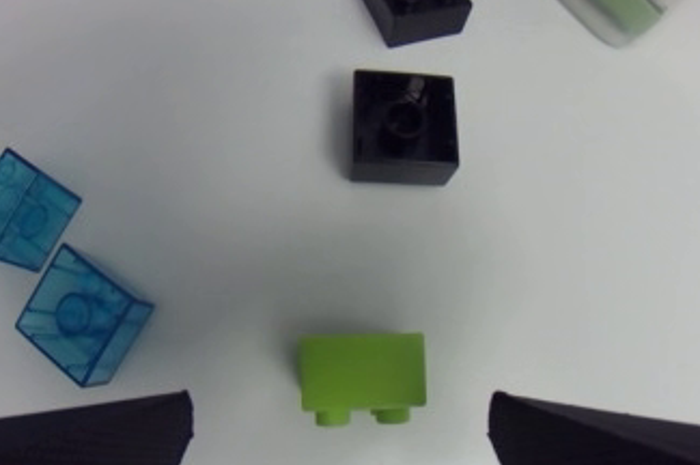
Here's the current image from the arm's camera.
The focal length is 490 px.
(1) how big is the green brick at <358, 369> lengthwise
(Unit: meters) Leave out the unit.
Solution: 0.03
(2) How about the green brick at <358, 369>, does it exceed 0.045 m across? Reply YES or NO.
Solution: NO.
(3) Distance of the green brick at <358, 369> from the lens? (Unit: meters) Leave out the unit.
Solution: 0.12
